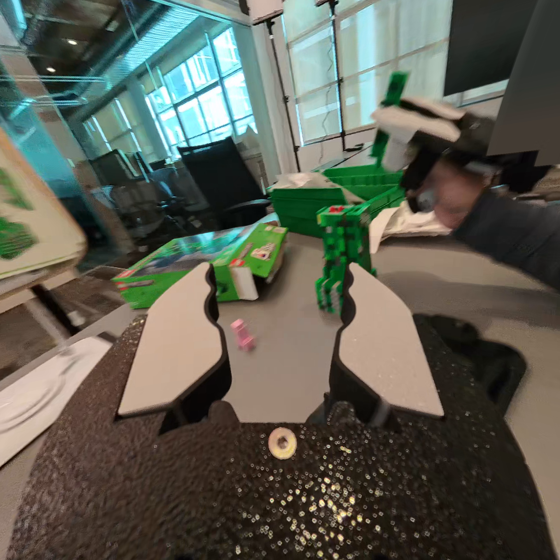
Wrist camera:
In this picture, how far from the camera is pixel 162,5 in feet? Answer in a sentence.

The camera sees pixel 162,5 at a depth of 10.0 ft.

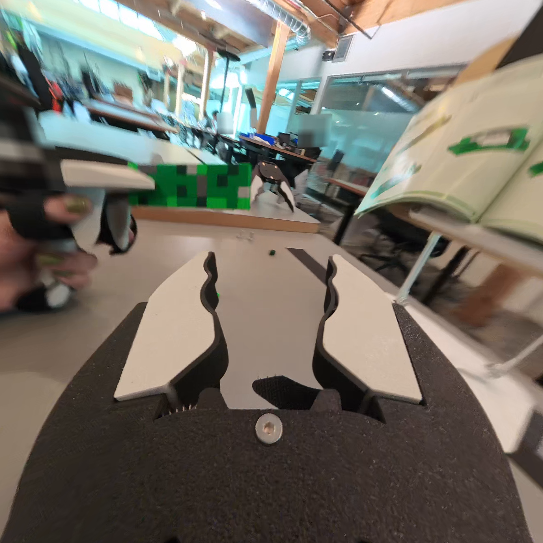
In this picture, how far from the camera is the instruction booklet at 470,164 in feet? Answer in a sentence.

The camera sees the instruction booklet at 470,164 at a depth of 0.8 ft.

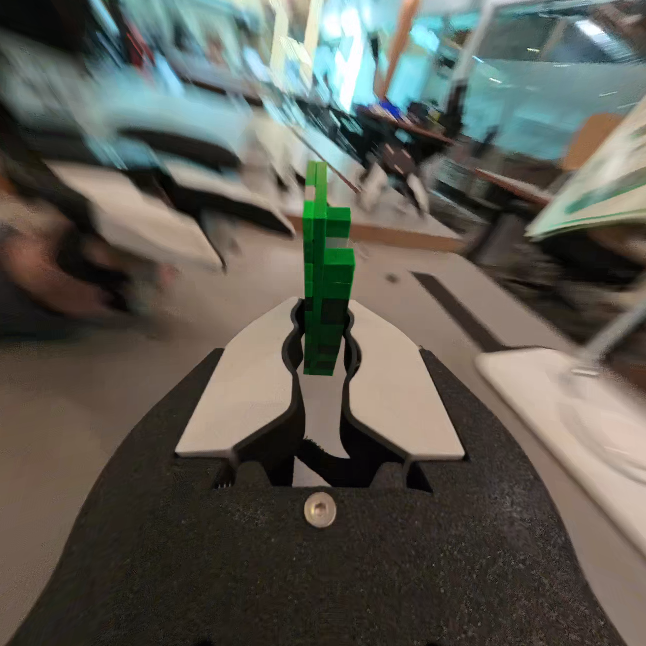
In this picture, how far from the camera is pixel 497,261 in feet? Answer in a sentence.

The camera sees pixel 497,261 at a depth of 9.3 ft.

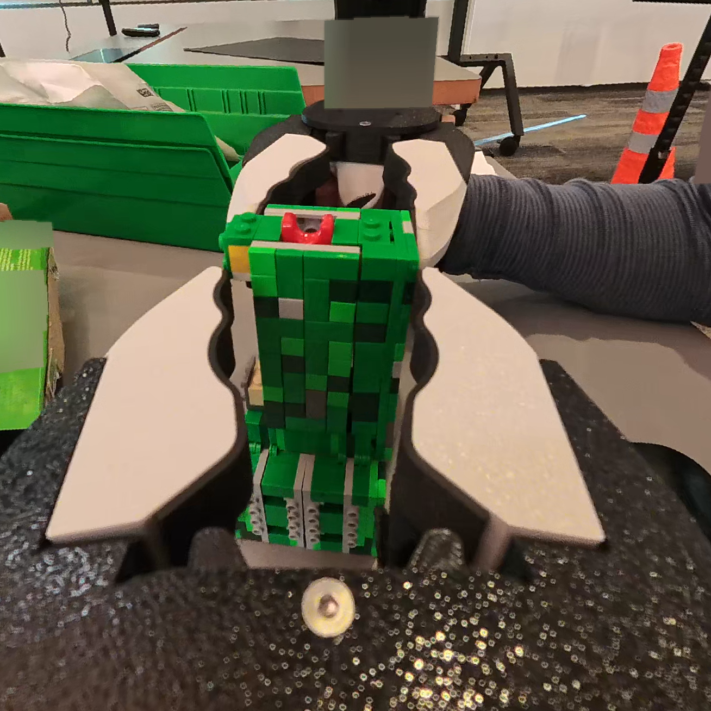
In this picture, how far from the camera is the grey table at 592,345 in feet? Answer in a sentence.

The camera sees the grey table at 592,345 at a depth of 1.0 ft.

